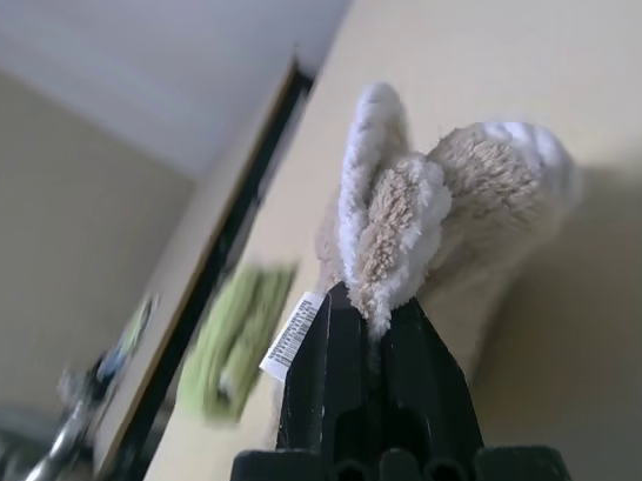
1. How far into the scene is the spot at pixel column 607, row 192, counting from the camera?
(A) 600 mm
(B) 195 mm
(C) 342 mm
B
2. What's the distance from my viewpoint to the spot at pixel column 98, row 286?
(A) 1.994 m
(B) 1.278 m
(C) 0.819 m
A
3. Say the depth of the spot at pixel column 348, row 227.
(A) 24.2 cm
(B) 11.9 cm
B
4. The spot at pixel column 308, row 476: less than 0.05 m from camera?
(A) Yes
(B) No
B
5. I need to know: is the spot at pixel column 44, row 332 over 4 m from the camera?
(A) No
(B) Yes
A
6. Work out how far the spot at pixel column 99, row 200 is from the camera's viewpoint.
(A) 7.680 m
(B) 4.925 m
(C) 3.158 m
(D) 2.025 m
D
